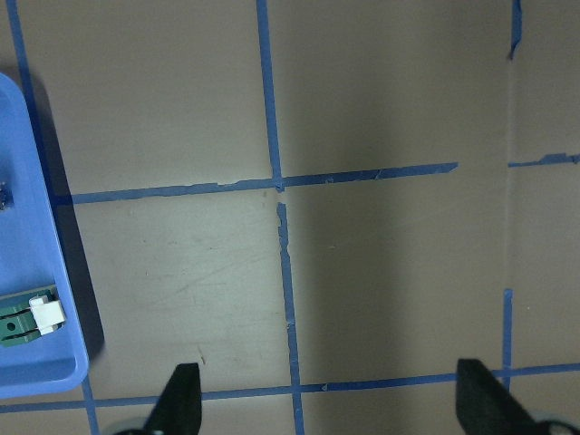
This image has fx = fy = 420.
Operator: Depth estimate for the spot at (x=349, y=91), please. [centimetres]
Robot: 41.7 cm
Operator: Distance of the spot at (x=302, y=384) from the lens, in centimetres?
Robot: 48.0 cm
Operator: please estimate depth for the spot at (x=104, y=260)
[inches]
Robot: 17.8 in
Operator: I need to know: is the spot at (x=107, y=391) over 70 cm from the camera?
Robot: no
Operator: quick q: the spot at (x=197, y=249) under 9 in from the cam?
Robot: no
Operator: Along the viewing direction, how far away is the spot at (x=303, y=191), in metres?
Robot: 0.436 m
